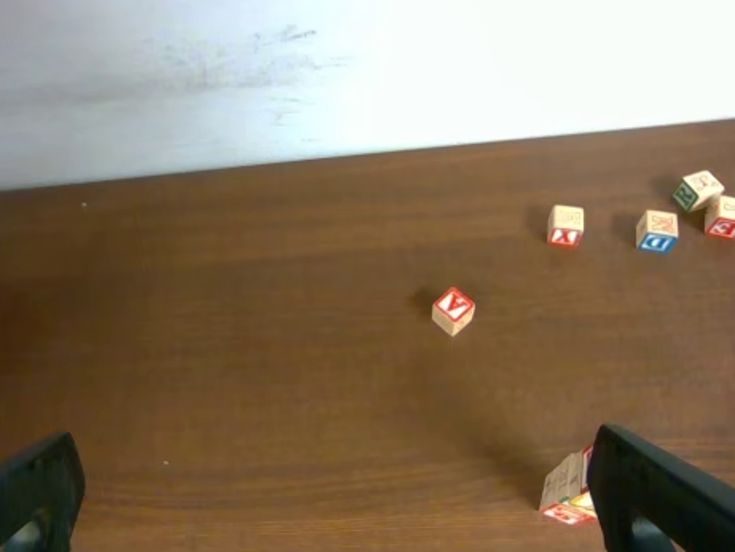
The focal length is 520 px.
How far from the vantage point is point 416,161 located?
66.1cm

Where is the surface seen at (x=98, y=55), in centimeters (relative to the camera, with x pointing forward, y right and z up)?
(53.3, -28.8, 23.6)

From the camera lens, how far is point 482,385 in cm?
50.0

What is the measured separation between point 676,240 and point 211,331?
0.496m

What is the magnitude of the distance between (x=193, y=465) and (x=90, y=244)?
0.317 metres

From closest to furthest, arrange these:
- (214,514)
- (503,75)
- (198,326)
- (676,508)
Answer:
(676,508)
(214,514)
(198,326)
(503,75)

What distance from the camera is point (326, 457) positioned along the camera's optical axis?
470 mm

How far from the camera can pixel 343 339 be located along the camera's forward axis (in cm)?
53.3

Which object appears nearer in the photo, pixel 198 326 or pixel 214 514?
pixel 214 514

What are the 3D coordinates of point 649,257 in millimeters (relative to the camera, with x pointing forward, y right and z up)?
(568, 301, 20)

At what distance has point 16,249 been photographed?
24.41 inches

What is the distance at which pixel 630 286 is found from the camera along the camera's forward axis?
55.0 centimetres

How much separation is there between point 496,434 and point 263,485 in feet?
0.704

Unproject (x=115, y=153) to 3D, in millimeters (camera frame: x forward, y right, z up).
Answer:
(645, -324, 157)

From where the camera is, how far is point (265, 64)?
0.560 meters

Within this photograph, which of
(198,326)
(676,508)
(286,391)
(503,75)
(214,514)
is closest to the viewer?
(676,508)

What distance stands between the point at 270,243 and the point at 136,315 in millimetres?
170

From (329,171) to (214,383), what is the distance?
302 mm

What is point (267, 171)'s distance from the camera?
2.188ft

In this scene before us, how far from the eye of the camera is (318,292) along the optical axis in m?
0.565

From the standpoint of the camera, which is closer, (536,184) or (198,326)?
(198,326)

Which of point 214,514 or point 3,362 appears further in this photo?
point 3,362

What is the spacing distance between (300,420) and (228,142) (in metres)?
0.360
